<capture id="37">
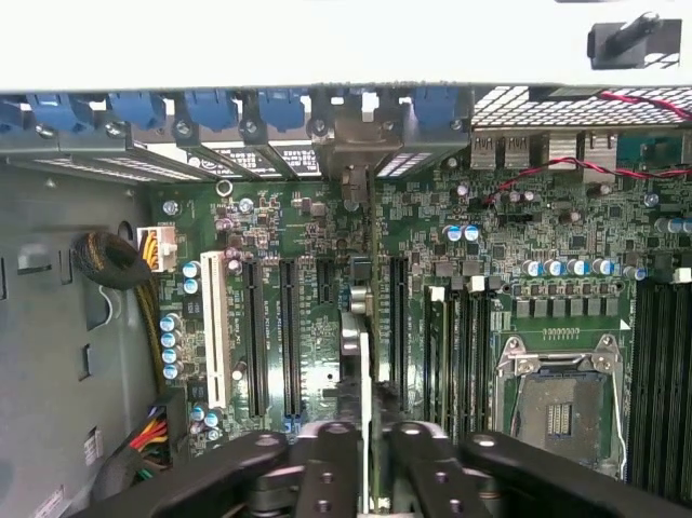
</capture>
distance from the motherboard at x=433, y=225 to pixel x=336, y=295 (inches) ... 2.6
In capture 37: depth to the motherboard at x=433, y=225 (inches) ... 9.4
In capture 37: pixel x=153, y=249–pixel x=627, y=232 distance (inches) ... 10.2
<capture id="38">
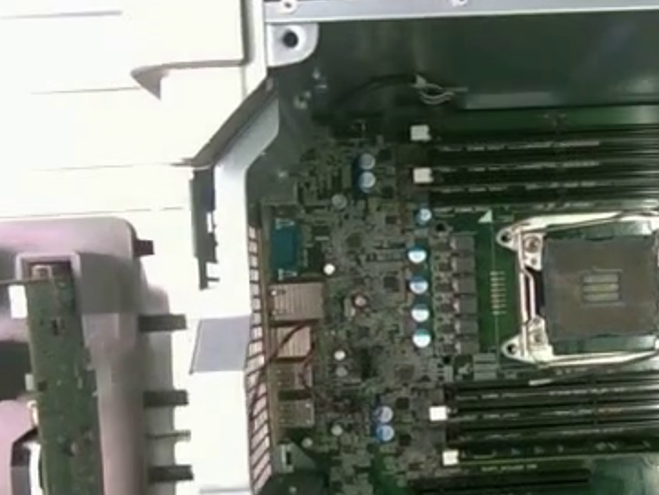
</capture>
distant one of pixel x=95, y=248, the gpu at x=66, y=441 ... pixel x=95, y=248
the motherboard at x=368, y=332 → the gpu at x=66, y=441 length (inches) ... 5.7
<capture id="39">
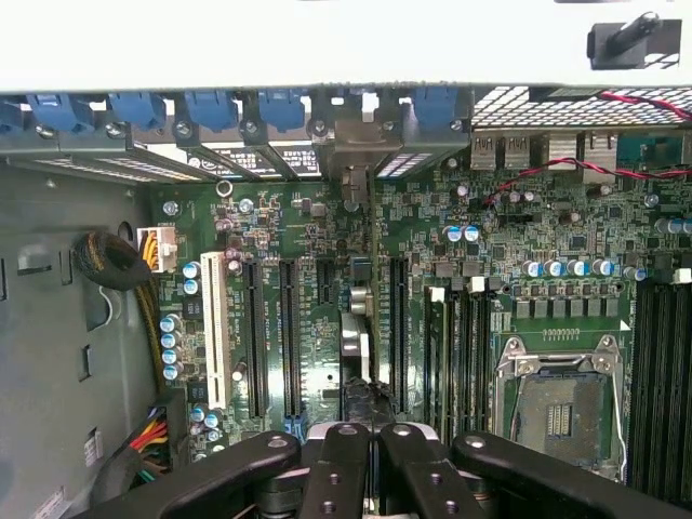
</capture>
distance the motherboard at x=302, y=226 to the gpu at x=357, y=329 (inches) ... 3.2
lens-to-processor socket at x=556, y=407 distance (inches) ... 9.8
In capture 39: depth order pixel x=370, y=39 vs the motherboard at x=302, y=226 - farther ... motherboard at x=302, y=226
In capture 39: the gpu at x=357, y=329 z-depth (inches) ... 7.0
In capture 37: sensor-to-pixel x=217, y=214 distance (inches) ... 9.2
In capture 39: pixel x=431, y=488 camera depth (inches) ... 3.1
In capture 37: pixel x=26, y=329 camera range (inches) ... 5.9
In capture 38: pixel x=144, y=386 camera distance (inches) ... 15.1
